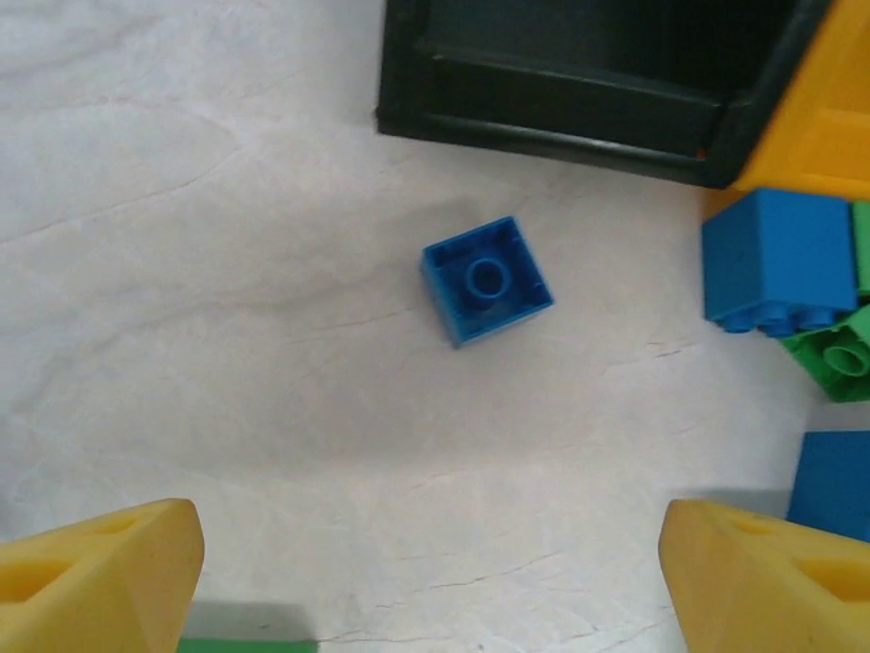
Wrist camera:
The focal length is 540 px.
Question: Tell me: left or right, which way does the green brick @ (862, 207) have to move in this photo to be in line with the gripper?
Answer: left

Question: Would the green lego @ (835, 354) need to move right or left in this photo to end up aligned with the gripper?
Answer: left

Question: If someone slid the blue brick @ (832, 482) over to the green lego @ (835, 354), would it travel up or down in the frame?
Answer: up

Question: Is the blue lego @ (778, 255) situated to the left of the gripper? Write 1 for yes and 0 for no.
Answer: 0

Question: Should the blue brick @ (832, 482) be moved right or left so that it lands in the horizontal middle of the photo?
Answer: left

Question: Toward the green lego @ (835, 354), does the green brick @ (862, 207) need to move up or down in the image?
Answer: down

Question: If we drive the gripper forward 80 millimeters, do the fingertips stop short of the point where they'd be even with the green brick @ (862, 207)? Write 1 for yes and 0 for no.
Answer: 1

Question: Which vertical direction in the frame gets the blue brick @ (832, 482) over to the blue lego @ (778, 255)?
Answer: up

